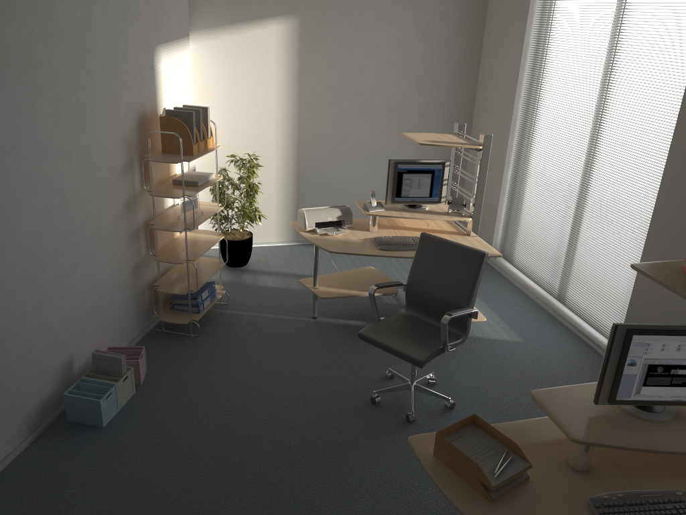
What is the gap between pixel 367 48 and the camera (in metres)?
5.94

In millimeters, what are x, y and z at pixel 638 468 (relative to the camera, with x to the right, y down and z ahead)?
(1198, 855, 2412)

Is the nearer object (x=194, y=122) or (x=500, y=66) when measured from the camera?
(x=194, y=122)

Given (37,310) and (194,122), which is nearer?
(37,310)

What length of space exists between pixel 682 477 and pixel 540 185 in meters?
3.47

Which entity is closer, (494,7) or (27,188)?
(27,188)

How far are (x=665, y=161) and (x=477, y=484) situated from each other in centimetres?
291

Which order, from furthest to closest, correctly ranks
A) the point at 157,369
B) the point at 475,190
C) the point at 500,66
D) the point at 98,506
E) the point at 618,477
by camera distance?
the point at 500,66, the point at 475,190, the point at 157,369, the point at 98,506, the point at 618,477

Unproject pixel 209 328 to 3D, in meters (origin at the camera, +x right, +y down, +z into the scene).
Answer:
(-1.06, 0.57, 4.73)

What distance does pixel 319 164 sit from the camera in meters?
6.27

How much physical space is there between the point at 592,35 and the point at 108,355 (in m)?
4.28

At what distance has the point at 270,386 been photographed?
4.05 metres

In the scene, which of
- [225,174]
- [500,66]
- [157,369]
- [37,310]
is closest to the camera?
[37,310]

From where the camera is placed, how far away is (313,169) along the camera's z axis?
6280 millimetres

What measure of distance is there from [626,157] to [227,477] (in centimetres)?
354

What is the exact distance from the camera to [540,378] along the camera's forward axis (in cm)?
431

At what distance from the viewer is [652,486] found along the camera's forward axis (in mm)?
2321

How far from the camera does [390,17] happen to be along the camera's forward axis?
5879mm

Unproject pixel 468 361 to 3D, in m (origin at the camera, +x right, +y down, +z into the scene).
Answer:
(0.95, 0.78, 4.47)

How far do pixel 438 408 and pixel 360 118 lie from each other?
133 inches

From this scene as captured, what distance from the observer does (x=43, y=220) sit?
10.9 feet

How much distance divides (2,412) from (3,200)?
115 centimetres

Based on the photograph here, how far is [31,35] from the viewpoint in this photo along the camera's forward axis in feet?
10.1
